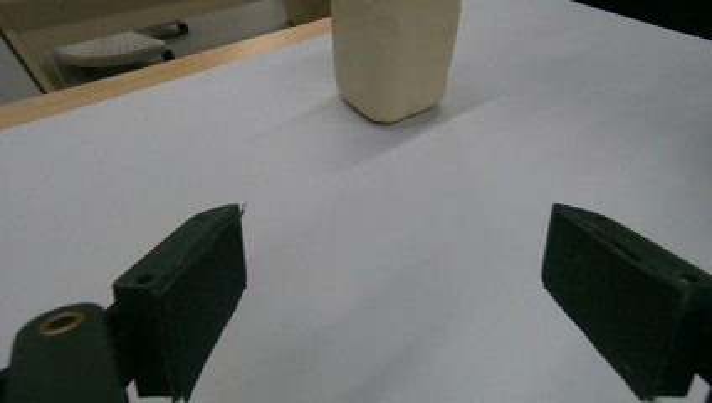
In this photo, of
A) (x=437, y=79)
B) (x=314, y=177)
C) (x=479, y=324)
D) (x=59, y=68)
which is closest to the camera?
(x=479, y=324)

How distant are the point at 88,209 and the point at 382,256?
203 mm

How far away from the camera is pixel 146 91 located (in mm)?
354

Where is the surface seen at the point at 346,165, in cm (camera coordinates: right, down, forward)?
(-0.7, -2.7, 27.7)

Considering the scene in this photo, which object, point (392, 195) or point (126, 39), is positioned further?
point (126, 39)

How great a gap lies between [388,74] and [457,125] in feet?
0.261

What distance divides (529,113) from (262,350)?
292 mm

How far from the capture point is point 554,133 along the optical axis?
0.304 meters

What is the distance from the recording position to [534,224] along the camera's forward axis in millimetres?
236

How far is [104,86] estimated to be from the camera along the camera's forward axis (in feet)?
1.318

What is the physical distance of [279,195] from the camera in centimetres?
25.5

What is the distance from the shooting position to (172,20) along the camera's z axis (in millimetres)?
1252

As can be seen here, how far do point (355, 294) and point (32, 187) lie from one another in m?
0.251

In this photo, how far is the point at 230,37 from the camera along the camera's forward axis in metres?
1.847

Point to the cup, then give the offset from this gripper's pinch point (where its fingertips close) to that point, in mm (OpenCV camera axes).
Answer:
(397, 54), offset (20, -113, 148)

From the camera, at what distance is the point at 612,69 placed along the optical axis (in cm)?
38.1

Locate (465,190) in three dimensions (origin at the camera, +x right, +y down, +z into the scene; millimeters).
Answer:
(77, -8, 257)

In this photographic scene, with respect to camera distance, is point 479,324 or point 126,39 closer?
point 479,324
